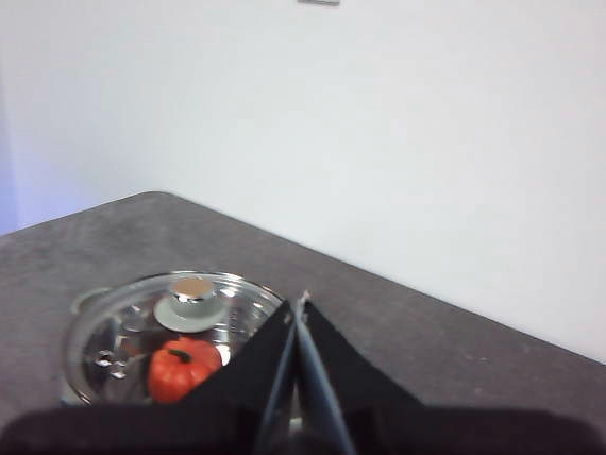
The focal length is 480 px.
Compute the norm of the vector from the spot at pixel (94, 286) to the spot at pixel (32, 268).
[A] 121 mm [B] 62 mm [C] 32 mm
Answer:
[A] 121 mm
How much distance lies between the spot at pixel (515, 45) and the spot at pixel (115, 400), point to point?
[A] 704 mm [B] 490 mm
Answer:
[A] 704 mm
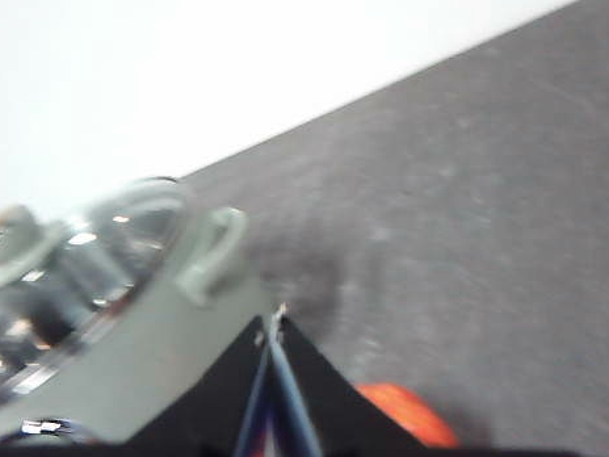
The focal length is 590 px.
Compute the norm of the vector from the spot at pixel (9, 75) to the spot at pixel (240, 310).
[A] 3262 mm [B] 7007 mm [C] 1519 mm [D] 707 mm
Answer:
[D] 707 mm
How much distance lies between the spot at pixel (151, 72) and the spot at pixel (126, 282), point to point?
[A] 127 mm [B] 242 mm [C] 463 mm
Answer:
[C] 463 mm
